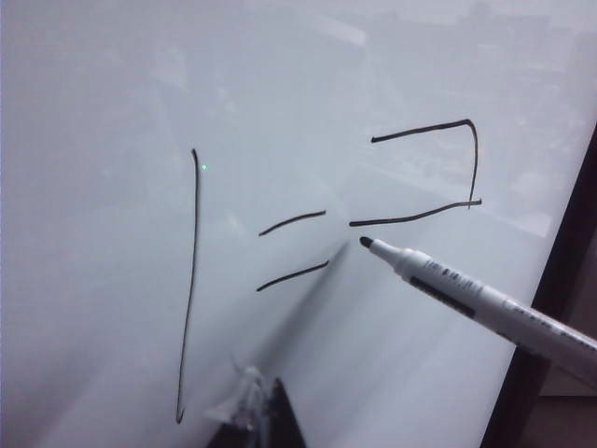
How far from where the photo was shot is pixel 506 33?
20.4cm

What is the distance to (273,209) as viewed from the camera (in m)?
0.175

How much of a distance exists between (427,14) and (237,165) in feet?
0.334

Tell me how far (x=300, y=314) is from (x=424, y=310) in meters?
0.095

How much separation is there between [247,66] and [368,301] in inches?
5.48

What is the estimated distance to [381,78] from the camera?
177mm

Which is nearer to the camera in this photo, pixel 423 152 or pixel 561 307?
pixel 423 152

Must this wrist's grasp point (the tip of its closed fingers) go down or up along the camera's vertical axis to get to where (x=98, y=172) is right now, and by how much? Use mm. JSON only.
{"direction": "up", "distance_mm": 55}

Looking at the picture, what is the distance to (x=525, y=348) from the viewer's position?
6.22 inches

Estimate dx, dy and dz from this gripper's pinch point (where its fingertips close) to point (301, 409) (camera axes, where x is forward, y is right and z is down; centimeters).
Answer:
(14.4, 0.7, 6.5)

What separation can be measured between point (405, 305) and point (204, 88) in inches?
6.70

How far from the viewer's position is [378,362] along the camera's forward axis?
0.259 meters

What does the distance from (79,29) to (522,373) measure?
39.4cm

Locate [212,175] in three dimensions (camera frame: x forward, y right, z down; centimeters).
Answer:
(15.5, -3.5, -1.8)

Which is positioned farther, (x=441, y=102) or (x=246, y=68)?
(x=441, y=102)

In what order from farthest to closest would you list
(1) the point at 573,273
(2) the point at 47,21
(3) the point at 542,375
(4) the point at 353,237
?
1. (3) the point at 542,375
2. (1) the point at 573,273
3. (4) the point at 353,237
4. (2) the point at 47,21

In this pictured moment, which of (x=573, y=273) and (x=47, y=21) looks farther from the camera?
(x=573, y=273)

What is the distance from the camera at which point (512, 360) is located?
0.362 meters

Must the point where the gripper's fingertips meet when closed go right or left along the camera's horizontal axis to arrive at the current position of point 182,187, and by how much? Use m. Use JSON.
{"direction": "left", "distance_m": 0.035}

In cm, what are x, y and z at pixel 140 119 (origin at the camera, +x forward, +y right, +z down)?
(13.5, -5.3, -3.4)

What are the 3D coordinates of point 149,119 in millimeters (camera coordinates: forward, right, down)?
(137, -50, -34)

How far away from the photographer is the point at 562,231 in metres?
0.312

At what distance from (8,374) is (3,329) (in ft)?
0.062

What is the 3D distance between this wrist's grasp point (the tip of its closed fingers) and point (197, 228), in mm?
82

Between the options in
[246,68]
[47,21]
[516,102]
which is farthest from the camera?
[516,102]

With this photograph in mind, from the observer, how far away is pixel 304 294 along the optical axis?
8.03 inches

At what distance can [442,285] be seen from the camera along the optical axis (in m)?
0.171
